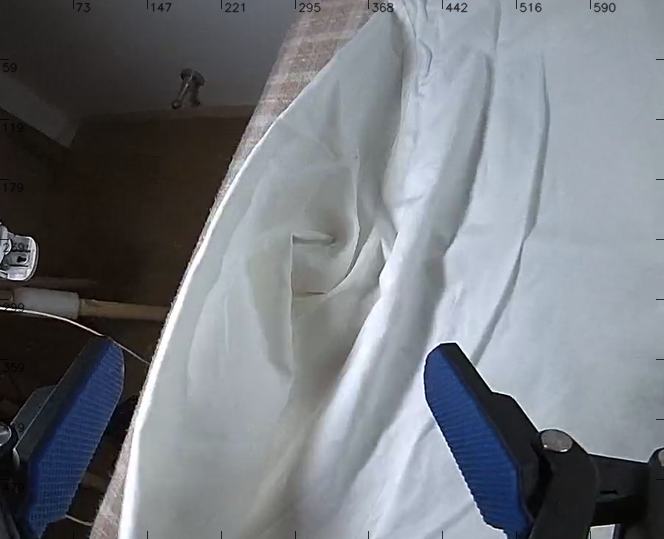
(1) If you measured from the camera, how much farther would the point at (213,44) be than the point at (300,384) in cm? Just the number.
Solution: 43.3
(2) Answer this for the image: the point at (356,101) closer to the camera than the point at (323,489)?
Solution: No
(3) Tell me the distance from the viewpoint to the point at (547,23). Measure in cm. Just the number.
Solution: 20.8
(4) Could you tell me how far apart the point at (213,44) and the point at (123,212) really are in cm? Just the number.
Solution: 51.1
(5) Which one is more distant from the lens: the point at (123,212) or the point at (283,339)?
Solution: point at (123,212)
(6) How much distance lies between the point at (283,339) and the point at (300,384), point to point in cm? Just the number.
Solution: 2.5
